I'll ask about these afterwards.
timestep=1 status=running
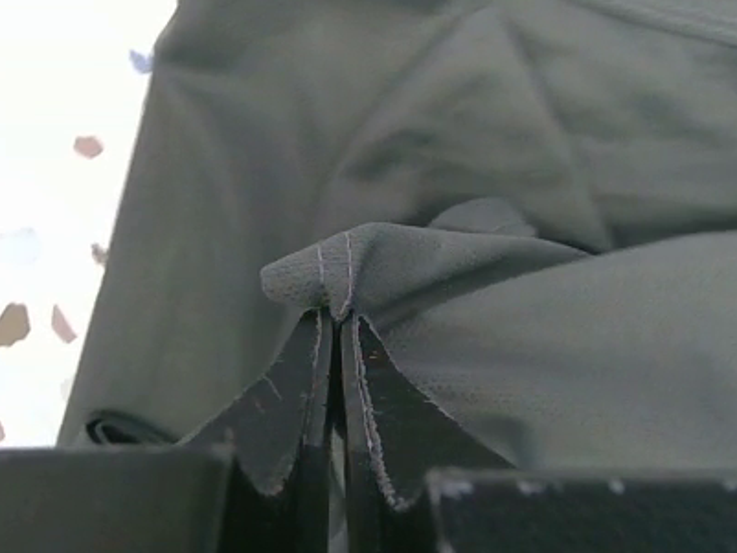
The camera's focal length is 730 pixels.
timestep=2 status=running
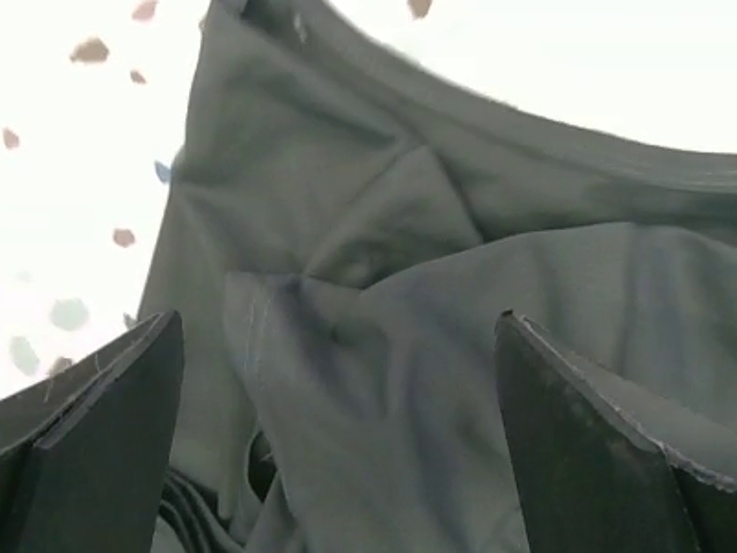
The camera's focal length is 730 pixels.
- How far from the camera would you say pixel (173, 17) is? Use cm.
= 26.3
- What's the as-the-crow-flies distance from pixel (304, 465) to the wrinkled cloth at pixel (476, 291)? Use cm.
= 8.1
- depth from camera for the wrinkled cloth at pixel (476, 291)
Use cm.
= 23.0
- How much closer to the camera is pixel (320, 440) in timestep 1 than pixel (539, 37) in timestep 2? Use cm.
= 14.7
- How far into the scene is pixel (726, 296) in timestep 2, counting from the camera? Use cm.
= 22.4
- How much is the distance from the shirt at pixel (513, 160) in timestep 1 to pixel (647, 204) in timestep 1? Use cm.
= 3.8
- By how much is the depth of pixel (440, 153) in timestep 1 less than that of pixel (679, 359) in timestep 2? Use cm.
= 3.2
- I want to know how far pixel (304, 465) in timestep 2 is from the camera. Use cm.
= 24.0
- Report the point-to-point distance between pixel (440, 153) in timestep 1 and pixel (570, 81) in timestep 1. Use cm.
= 4.0
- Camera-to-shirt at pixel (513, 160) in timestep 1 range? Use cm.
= 19.8
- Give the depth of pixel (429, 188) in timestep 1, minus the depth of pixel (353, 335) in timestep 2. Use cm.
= -4.1
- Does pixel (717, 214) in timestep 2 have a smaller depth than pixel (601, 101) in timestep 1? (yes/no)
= no
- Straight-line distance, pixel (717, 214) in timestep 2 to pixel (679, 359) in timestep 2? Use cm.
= 4.7
